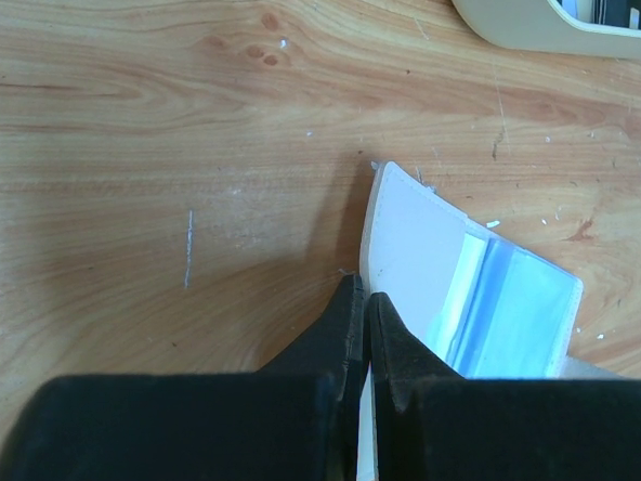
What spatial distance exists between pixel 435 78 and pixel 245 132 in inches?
3.20

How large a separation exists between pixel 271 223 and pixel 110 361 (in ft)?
0.197

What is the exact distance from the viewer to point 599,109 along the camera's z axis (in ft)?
0.771

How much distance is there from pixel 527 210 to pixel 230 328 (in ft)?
0.489

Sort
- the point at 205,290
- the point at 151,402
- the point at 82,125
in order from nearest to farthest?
the point at 151,402, the point at 82,125, the point at 205,290

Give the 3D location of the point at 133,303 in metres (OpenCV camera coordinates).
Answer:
(-0.052, 0.018, 0.137)

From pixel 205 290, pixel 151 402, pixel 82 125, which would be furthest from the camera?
pixel 205 290

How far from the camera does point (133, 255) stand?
13.5 cm

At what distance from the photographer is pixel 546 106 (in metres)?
0.214

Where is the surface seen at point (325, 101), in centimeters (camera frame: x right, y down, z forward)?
(0.2, -4.7, 15.8)

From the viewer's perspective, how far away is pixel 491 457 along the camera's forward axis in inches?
1.17

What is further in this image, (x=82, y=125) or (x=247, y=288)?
(x=247, y=288)

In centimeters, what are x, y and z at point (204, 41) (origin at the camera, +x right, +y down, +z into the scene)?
(-3.3, -5.7, 13.7)

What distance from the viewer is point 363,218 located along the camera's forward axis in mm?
171

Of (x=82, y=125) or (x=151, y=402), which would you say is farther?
(x=82, y=125)

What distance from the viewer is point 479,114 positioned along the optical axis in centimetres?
19.2

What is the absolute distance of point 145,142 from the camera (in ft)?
0.437

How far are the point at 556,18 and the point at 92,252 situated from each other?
160mm

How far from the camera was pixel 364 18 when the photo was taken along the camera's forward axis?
0.161 m

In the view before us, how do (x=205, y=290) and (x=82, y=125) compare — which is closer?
(x=82, y=125)

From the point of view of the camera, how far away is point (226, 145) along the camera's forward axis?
0.472 ft

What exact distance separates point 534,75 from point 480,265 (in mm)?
95
